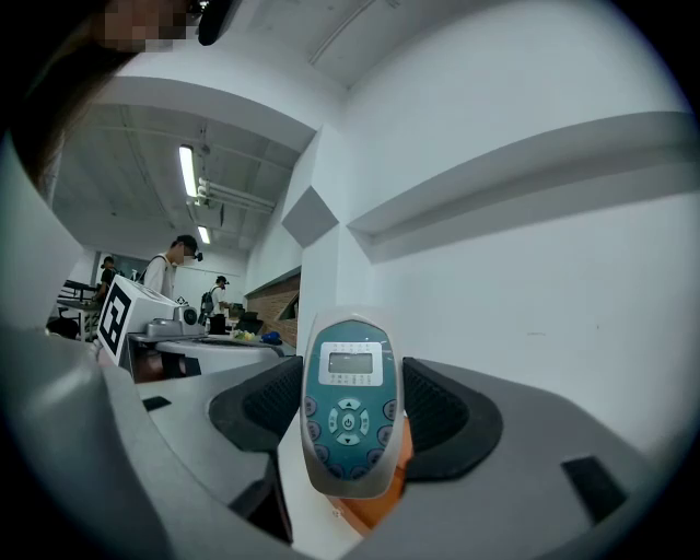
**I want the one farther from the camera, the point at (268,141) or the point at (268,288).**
point at (268,288)

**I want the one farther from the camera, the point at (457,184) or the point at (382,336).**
point at (457,184)

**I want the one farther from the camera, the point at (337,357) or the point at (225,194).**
point at (225,194)

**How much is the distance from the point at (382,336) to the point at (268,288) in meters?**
2.800

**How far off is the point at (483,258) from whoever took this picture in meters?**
0.417

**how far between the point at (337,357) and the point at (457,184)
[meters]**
0.582

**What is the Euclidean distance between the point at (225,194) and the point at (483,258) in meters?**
3.196

